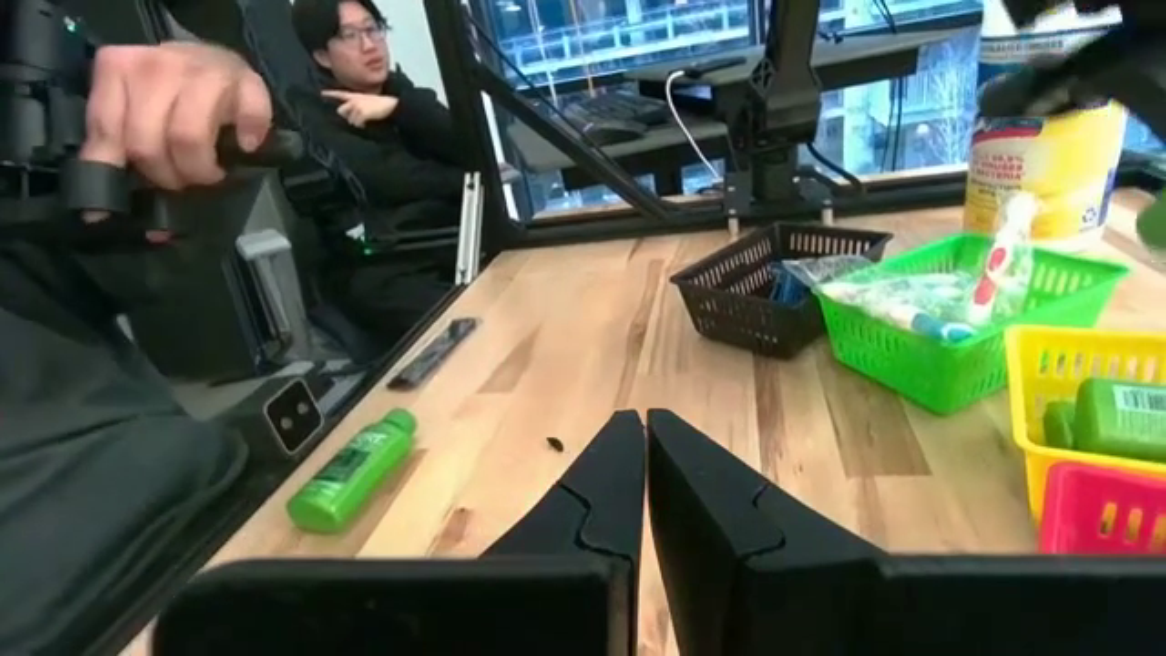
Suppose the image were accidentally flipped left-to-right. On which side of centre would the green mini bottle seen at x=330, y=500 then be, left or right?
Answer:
Right.
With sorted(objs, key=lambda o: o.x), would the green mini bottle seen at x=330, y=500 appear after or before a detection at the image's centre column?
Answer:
Before.
